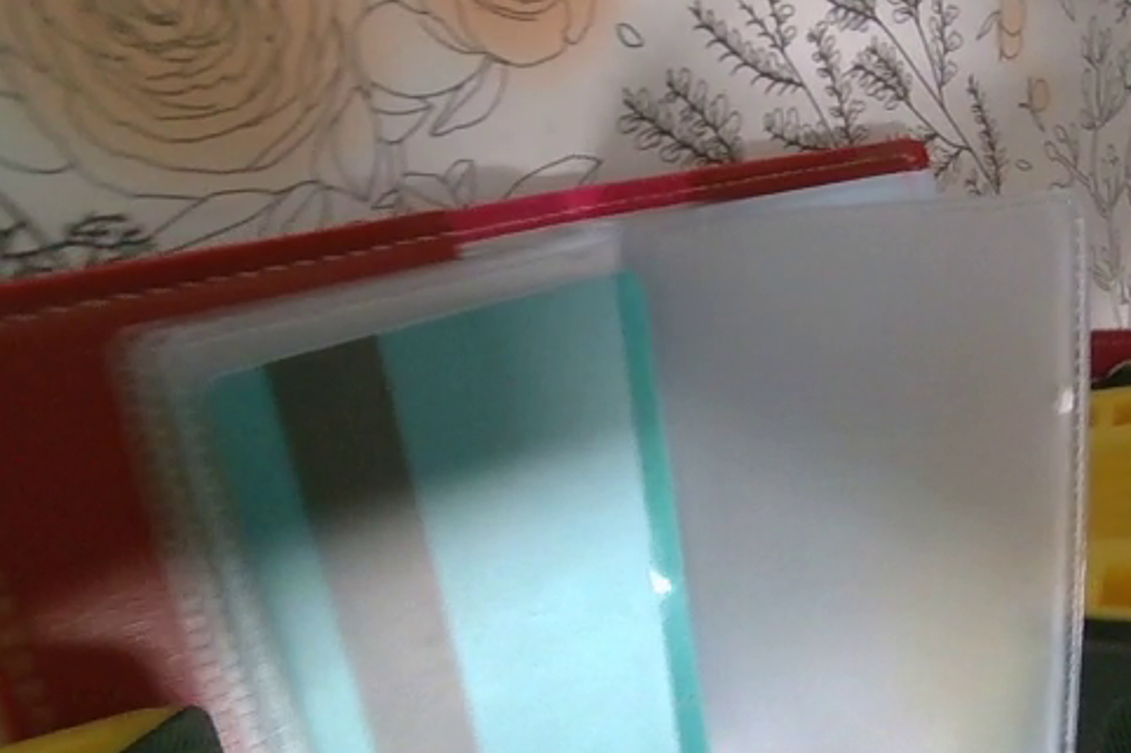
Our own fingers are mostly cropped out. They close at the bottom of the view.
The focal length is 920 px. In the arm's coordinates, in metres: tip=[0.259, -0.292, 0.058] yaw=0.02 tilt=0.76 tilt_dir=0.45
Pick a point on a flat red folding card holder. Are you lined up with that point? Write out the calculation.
Flat red folding card holder: pixel (26, 479)
Spot straight below the gripper: (497, 651)
Error right in the image ≈ -0.047 m
Error up in the image ≈ 0.029 m
Image right, in the arm's axes = (cos(yaw), sin(yaw)) = (cos(0.02), sin(0.02)) = (1.000, 0.020)
Image up, in the arm's axes = (-sin(yaw), cos(yaw)) = (-0.020, 1.000)
Move = error right × image right + error up × image up = -0.047 × (1.000, 0.020) + 0.029 × (-0.020, 1.000) = (-0.048, 0.028) m
Goal = tip + move = (0.259, -0.292) + (-0.048, 0.028) = (0.211, -0.264) m
Distance to move = √((-0.048)² + 0.028²) = 0.056 m
Lined up (within 0.02 m)? 0.056 ≥ 0.02, so no
